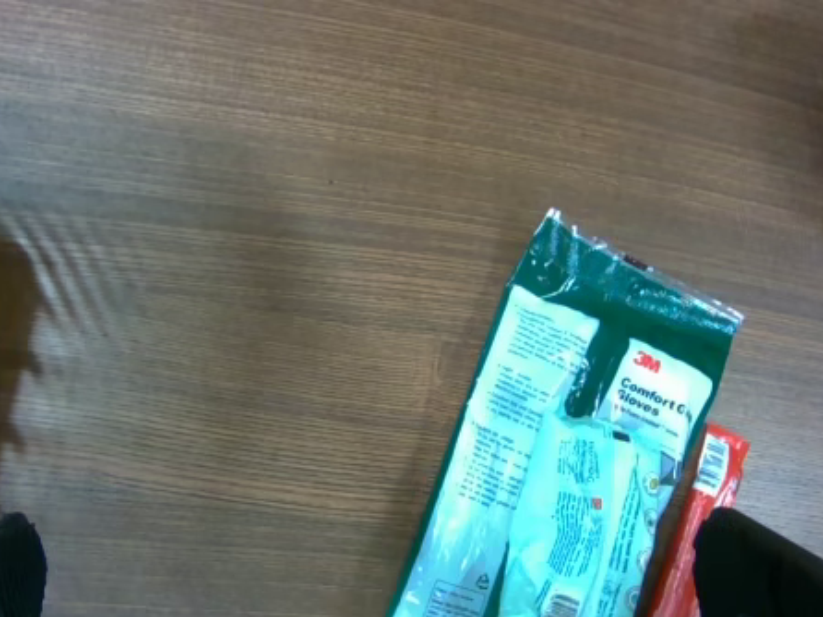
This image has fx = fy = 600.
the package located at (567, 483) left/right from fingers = right by 3.5 inches
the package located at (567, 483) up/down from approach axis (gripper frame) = down by 4.7 inches
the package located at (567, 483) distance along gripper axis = 6.1 inches
